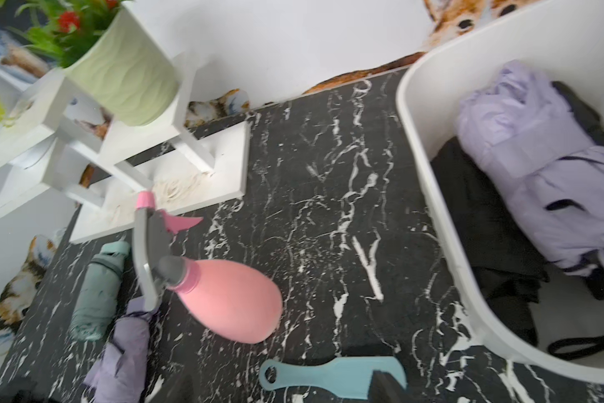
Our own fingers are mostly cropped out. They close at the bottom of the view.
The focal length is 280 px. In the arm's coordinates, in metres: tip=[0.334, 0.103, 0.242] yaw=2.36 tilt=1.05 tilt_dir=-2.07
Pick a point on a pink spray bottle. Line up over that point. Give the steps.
Pink spray bottle: pixel (231, 297)
Spot straight below the gripper: (385, 396)
Offset right in the picture ~ -0.125 m
Offset up in the picture ~ 0.082 m
Picture right, in the arm's axes = (cos(yaw), sin(yaw)) = (cos(2.36), sin(2.36)) = (-0.710, 0.704)
Picture up, in the arm's axes = (-sin(yaw), cos(yaw)) = (-0.704, -0.710)
Move = offset right * picture right + offset up * picture up = -0.125 * (-0.710, 0.704) + 0.082 * (-0.704, -0.710) = (0.031, -0.146) m
Target = tip + move = (0.334, 0.103) + (0.031, -0.146) = (0.365, -0.043) m
Distance to move = sqrt(0.031**2 + (-0.146)**2) = 0.149 m
Lined up before the move (within 0.02 m)? 0.149 >= 0.02, so no
